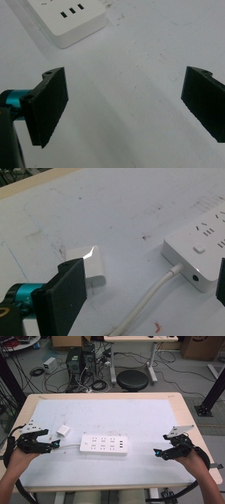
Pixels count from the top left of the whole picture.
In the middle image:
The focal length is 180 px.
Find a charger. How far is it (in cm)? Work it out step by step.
Pixel: (88, 264)
Edge pixels: (81, 248), (90, 287)
Span in the image = √((90 - 81)² + (287 - 248)²) = 40 px
Real span ≈ 5.3 cm
Depth = focal length × real span / span in the image = 180 × 5.3 / 40 = 23.9 cm
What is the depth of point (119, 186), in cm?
35.6
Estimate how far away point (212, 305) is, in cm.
21.8
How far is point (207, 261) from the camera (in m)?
0.22
